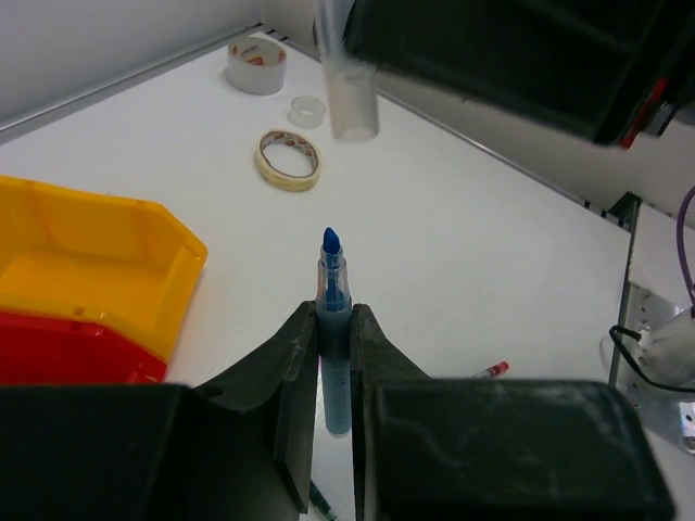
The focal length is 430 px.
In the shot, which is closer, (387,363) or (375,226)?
(387,363)

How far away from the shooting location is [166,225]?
36.5 centimetres

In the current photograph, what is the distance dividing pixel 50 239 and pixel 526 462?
1.485ft

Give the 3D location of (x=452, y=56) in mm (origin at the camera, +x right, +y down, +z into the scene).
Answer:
(23, -48, 97)

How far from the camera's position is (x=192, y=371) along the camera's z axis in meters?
0.360

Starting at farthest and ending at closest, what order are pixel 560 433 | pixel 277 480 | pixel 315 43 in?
pixel 315 43, pixel 277 480, pixel 560 433

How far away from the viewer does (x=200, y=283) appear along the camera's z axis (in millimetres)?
412

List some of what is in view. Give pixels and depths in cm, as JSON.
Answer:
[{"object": "tan roll", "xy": [289, 160], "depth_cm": 54.7}, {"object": "uncapped blue marker", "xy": [332, 358], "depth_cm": 13.9}]

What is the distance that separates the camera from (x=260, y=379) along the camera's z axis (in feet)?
0.272

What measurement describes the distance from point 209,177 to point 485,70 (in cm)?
44.7

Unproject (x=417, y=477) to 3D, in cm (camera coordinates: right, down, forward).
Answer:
(0.5, 1.5, 3.0)

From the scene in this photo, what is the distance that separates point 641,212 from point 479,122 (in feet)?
0.964

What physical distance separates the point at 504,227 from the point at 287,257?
0.299 meters

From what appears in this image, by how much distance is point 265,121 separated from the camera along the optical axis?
0.586m

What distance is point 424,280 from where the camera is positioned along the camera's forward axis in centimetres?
48.1

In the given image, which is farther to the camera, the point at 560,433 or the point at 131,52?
the point at 131,52

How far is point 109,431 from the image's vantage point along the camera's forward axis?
0.033m

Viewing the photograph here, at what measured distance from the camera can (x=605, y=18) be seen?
0.351 feet
